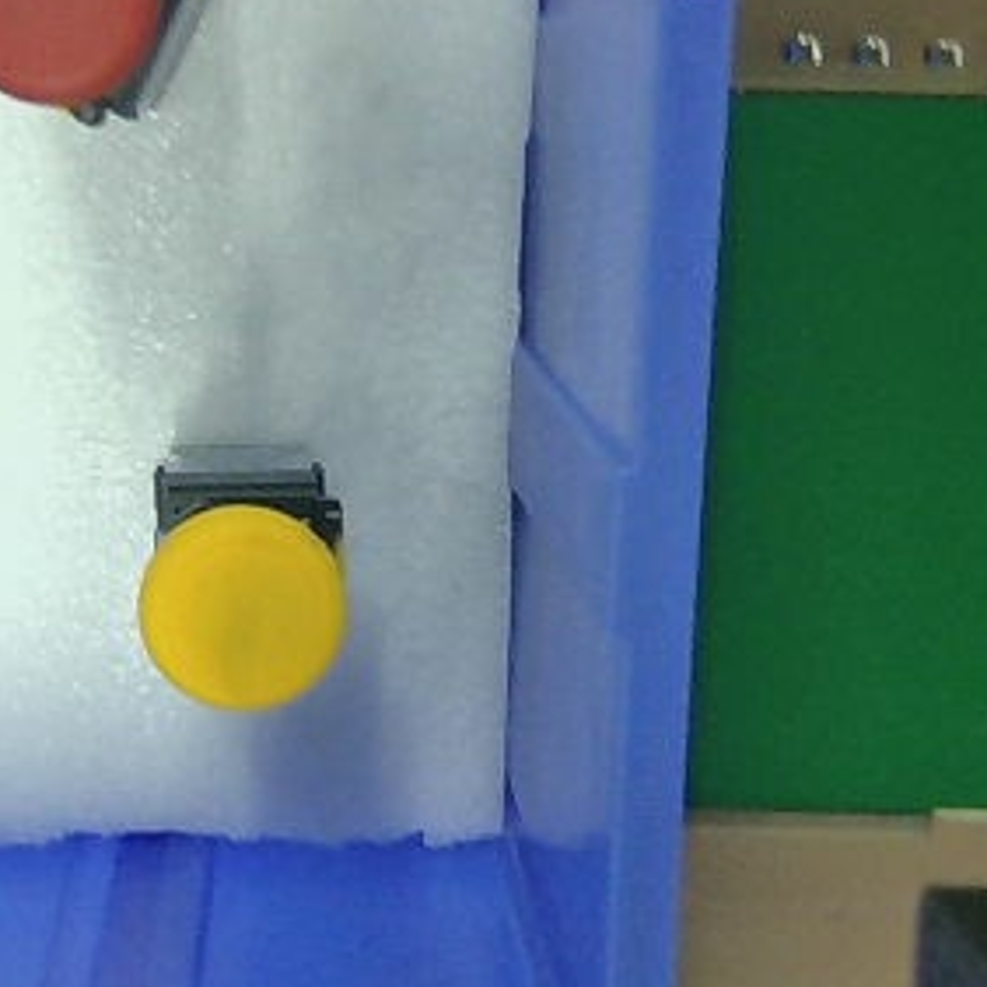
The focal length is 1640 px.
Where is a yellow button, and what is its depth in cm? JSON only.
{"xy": [243, 600], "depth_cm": 30.3}
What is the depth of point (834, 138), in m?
0.339
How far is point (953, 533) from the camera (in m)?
0.353
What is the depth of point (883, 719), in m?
0.359
